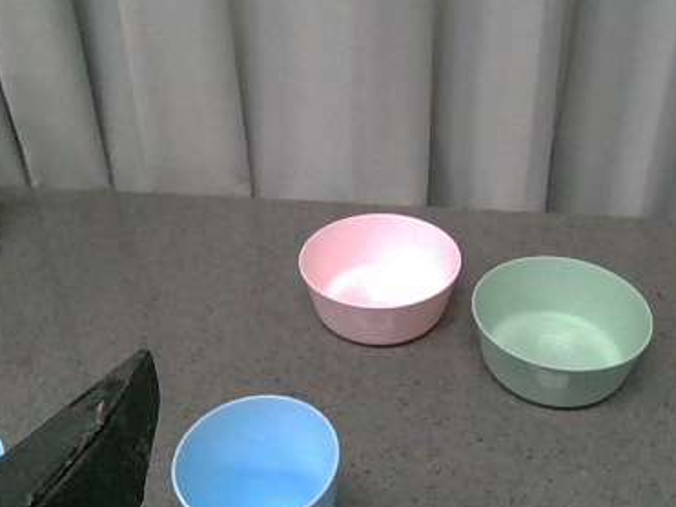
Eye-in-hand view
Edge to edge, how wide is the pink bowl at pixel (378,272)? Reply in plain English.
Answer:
To fit around the pink bowl at pixel (378,272), the fingers should spread 112 millimetres.
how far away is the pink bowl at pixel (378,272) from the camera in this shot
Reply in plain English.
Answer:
Looking through the camera, the pink bowl at pixel (378,272) is about 588 millimetres away.
